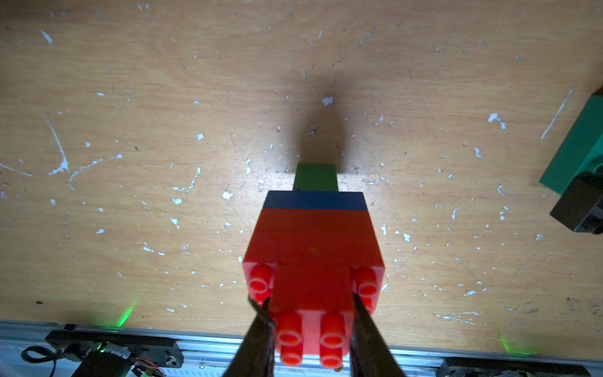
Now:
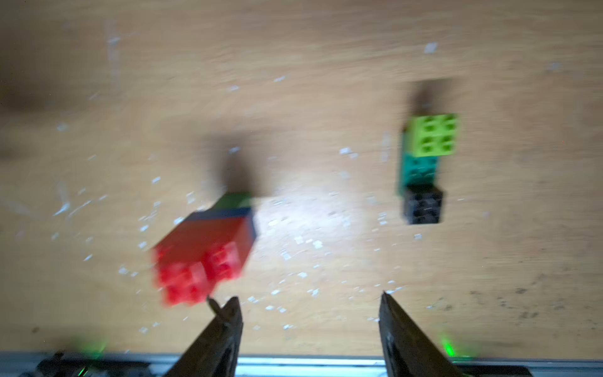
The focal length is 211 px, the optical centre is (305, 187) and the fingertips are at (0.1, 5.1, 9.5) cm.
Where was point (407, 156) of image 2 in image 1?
[600, 135]
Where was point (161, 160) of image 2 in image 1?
[210, 108]
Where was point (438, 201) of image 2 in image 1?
out of view
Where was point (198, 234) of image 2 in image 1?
[310, 241]
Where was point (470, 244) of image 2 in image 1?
[597, 250]
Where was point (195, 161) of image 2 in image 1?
[262, 114]
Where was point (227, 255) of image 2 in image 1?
[378, 286]
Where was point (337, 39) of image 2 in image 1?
out of view
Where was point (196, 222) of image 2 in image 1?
[290, 213]
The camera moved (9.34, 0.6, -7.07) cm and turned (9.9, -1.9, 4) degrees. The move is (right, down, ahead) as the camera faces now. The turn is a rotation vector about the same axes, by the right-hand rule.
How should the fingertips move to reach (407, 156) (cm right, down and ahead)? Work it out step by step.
Match in image 1: (600, 135)
Lens distortion: small
Corrected for the turn = (600, 135) rotated by (-9.9, 1.9, -4) degrees = (607, 150)
Parallax in x = 607 - 407 = 200 px
Pixels from centre = 607 - 305 = 302 px
Depth = (focal length × move right - pixels from centre × move ahead) / parallax = (211 × 9.34 - 302 × (-7.07)) / 200 = (1970.74 - (-2135.14)) / 200 = 4105.88 / 200 = 20.5 cm
Right of the camera ≈ 10.0 cm
Down from the camera ≈ -2.7 cm
Offset = (right, down, depth) - fingertips = (10.0, -2.7, 20.5) - (0.1, 5.1, 9.5) = (9.9, -7.8, 11.0) cm
Between the fingers? no
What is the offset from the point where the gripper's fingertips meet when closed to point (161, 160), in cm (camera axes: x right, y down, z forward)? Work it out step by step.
Match in image 1: (210, 108)
Lens distortion: small
Corrected for the turn = (210, 108) rotated by (-9.9, 1.9, -4) degrees = (219, 154)
Parallax in x = 219 - 161 = 58 px
Pixels from centre = 219 - 305 = -86 px
Depth = (focal length × move right - pixels from centre × move ahead) / parallax = (211 × 9.34 - (-86) × (-7.07)) / 58 = (1970.74 - 608.02) / 58 = 1362.72 / 58 = 23.5 cm
Right of the camera ≈ -16.0 cm
Down from the camera ≈ -2.7 cm
Offset = (right, down, depth) - fingertips = (-16.0, -2.7, 23.5) - (0.1, 5.1, 9.5) = (-16.1, -7.8, 14.0) cm
Between the fingers? no
